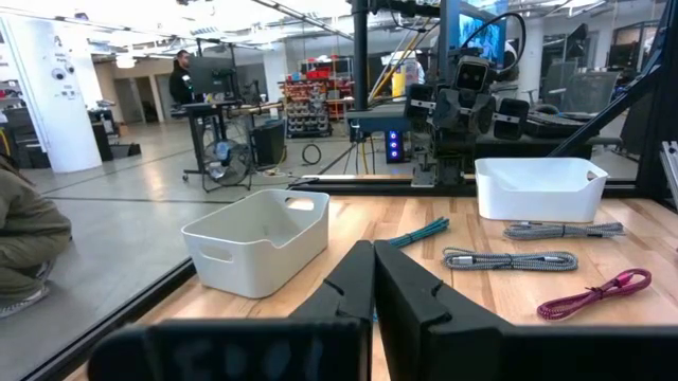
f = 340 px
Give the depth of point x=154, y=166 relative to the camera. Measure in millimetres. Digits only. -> 3878
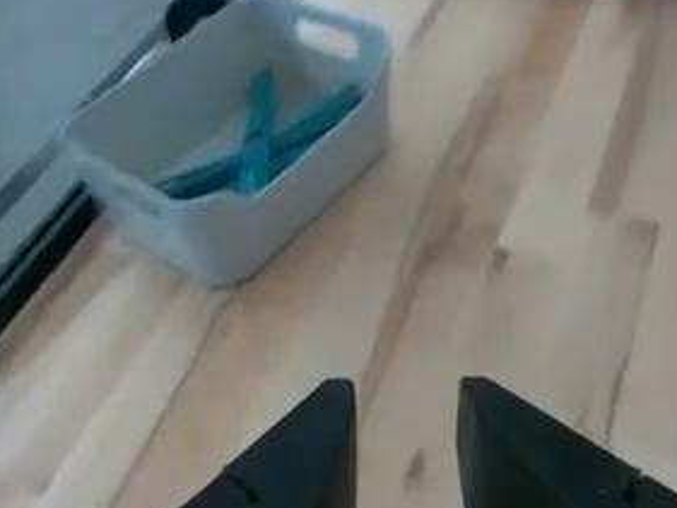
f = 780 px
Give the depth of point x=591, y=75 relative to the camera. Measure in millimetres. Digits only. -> 590
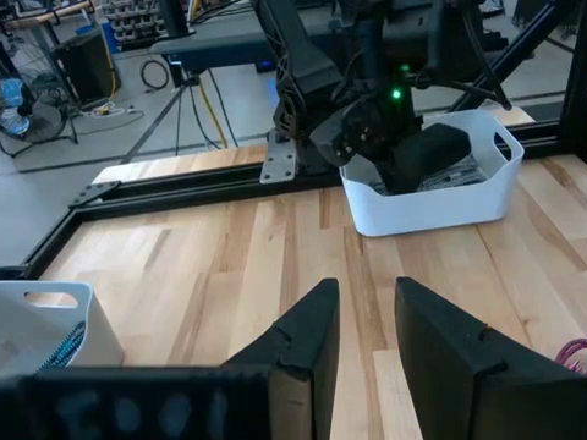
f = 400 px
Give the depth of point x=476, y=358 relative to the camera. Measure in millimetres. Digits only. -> 60
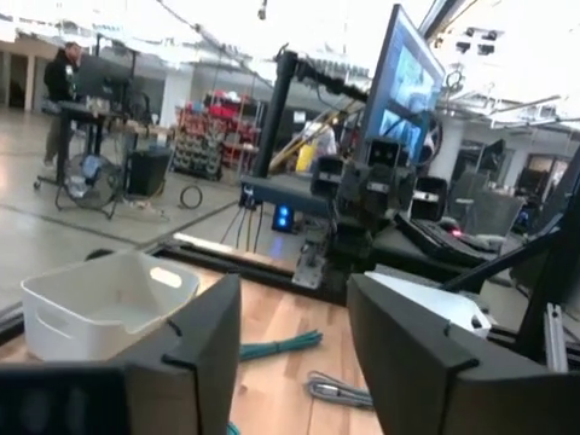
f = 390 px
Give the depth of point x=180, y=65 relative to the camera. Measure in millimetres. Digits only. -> 4326
